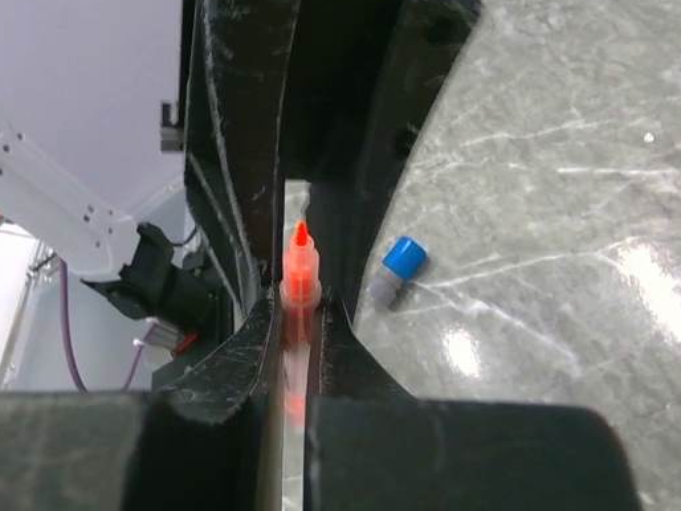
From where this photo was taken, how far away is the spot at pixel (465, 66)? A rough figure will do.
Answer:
I'd say 0.55 m.
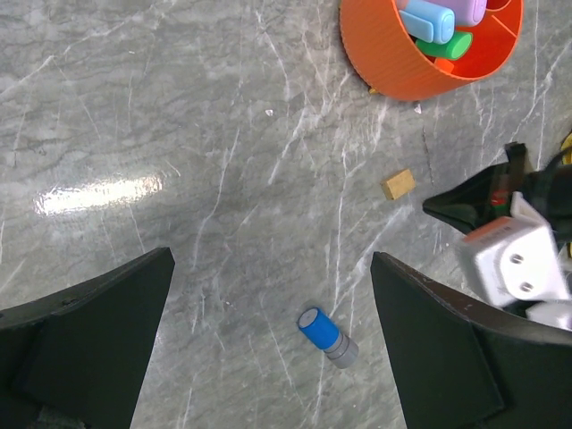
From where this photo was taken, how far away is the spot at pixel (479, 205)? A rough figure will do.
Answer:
I'd say 0.27 m.
